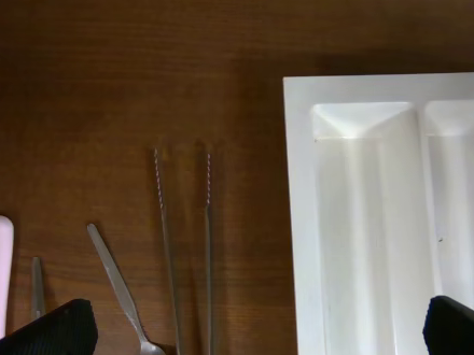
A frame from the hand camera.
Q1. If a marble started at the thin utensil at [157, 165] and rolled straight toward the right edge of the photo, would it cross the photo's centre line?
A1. yes

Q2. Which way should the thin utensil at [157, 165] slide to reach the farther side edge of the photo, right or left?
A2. right

